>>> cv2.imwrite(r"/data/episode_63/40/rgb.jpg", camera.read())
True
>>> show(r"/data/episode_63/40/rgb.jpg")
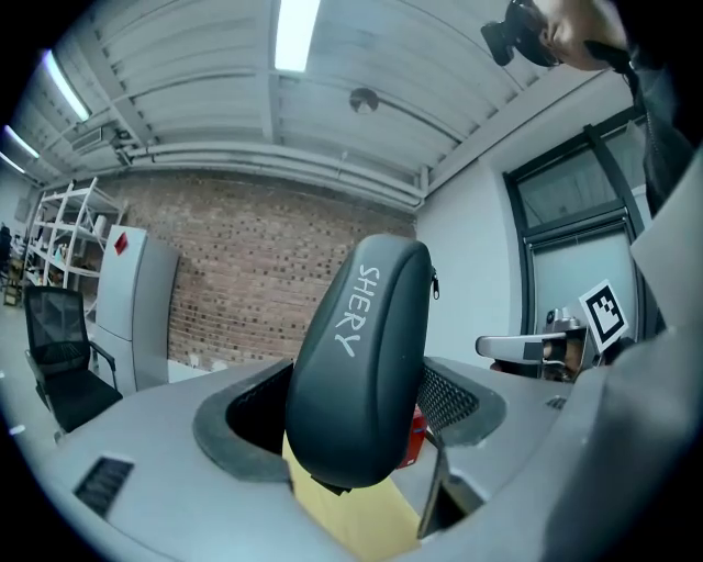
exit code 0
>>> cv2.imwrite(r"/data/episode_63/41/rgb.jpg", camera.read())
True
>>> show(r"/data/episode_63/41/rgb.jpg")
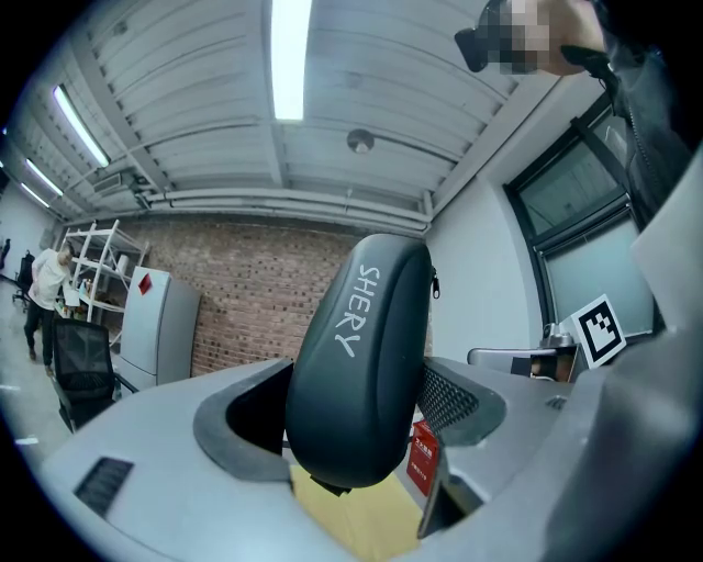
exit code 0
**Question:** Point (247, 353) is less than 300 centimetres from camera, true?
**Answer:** yes

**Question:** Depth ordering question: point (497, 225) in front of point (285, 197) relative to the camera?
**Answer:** yes

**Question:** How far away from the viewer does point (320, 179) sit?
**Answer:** 175 centimetres

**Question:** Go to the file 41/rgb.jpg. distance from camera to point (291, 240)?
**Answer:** 182 centimetres

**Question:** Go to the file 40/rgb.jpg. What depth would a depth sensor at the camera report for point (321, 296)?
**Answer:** 164 centimetres

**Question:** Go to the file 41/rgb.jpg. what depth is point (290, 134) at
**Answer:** 121 centimetres

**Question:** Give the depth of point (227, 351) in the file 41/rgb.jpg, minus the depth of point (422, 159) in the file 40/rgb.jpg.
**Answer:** -21 centimetres

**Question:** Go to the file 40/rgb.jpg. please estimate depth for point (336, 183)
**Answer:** 167 centimetres

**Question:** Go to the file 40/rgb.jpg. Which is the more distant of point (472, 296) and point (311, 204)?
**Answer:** point (311, 204)

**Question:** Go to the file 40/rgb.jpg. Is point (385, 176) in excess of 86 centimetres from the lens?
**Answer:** yes

